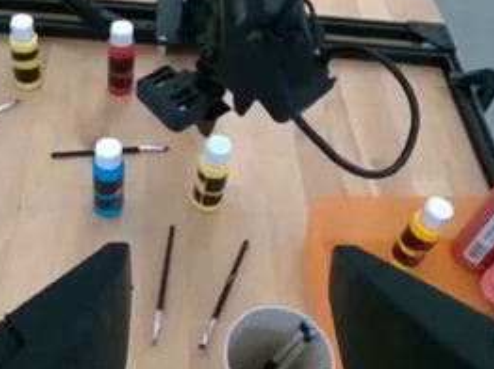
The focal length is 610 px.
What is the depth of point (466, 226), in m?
0.669
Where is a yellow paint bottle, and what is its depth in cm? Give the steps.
Position in the image: (25, 49)
Endpoints: (20, 13), (30, 90)
Apparent size = sqrt((30 - 20)**2 + (90 - 13)**2) = 78 px
Physical size ~ 10.1 cm
Depth = focal length * physical size / apparent size = 610 * 10.1 / 78 = 79.0 cm
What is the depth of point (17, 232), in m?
0.657
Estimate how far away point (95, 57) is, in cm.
84.9
